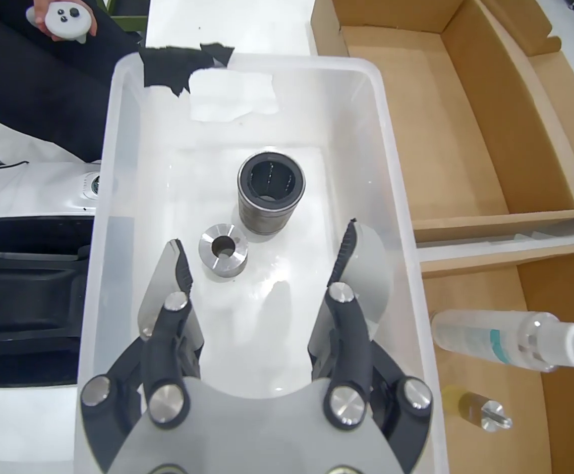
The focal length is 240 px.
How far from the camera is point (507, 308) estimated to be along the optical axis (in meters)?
0.259

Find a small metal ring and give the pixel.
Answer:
(223, 249)

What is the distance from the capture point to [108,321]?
13.6cm

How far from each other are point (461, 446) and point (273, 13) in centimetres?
55.1

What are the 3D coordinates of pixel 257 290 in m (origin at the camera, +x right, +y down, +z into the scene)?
(-0.030, 0.051, 0.228)

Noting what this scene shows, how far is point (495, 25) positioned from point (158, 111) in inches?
16.22

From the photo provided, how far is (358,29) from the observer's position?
0.327 m

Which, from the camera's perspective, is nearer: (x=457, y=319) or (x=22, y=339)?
(x=457, y=319)

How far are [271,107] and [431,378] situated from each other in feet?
0.763

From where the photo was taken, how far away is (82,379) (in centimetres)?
10.8

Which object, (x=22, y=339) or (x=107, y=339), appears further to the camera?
(x=22, y=339)

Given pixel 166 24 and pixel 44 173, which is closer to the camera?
pixel 166 24

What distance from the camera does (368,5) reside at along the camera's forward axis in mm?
302

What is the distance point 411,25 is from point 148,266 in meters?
0.466

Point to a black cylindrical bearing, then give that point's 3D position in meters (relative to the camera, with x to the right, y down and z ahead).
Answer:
[269, 190], at (-0.018, -0.042, 0.221)

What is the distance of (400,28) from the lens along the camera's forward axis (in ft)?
1.102

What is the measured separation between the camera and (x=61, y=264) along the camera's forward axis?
46.9cm

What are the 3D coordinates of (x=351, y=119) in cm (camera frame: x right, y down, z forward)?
(5.6, -10.4, 21.5)

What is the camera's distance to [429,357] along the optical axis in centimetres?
13.9
